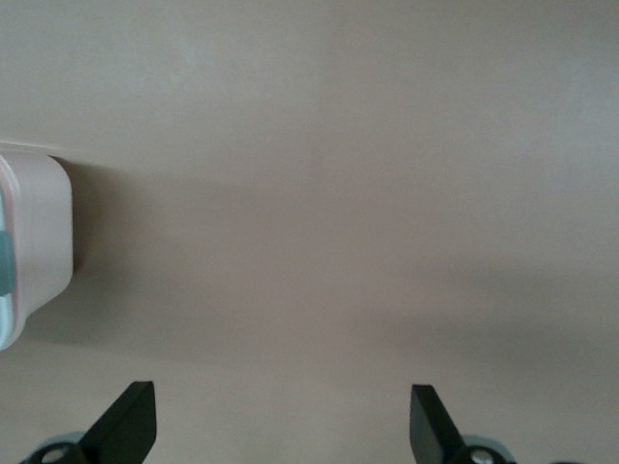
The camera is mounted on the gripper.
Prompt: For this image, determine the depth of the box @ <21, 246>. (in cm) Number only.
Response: 45.6

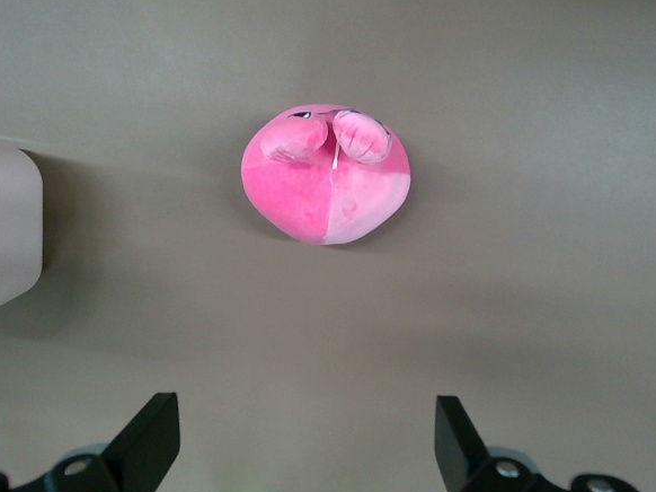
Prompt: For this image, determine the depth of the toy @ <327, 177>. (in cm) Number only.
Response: 41.5

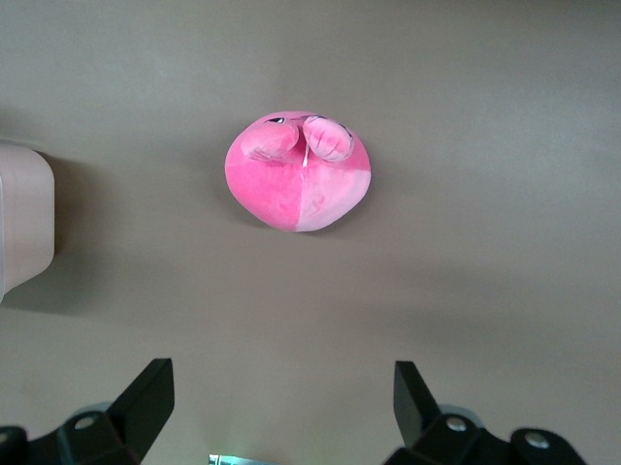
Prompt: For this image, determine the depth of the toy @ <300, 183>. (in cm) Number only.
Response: 41.9

